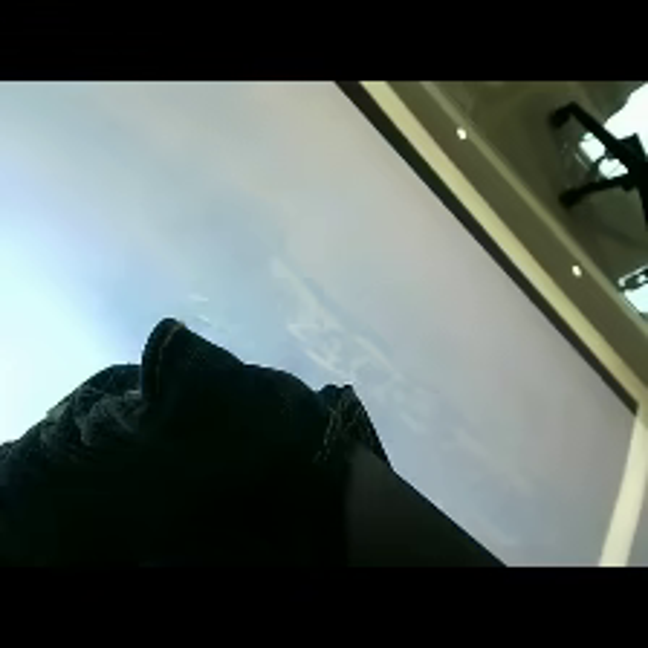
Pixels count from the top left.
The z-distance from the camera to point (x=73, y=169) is 42 centimetres.
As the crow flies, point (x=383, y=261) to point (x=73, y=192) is 24 centimetres.
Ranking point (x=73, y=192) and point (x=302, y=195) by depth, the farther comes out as point (x=302, y=195).
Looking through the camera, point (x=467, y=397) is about 54 centimetres away.
